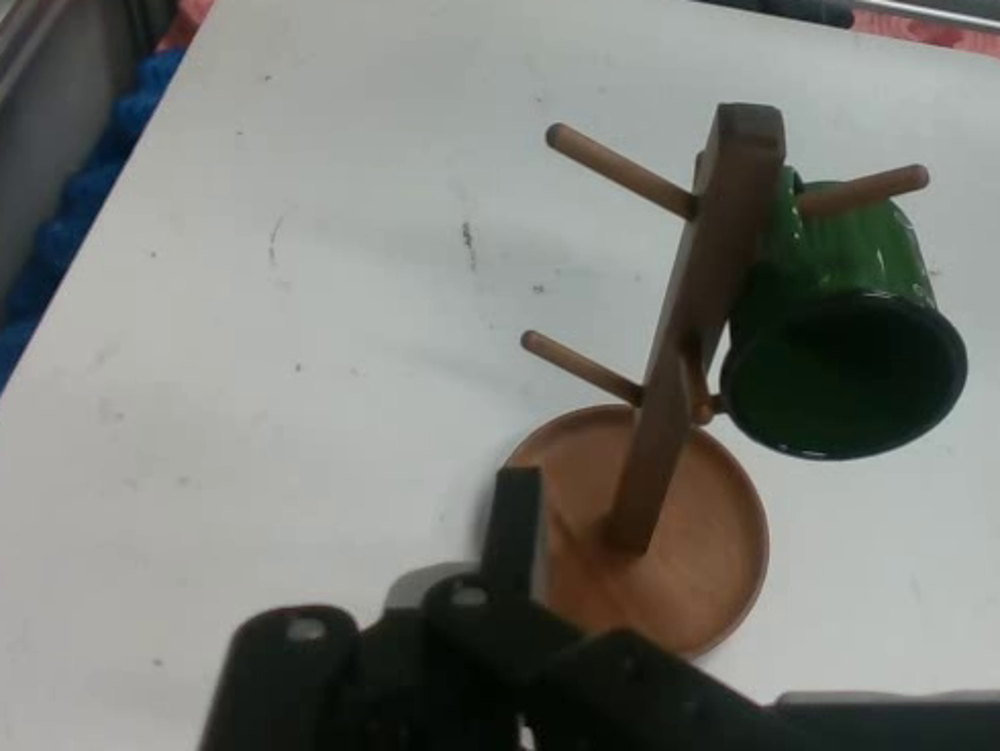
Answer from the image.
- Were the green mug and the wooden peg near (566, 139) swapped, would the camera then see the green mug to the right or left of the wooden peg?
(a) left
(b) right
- (a)
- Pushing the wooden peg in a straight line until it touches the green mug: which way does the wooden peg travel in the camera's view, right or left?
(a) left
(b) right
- (b)
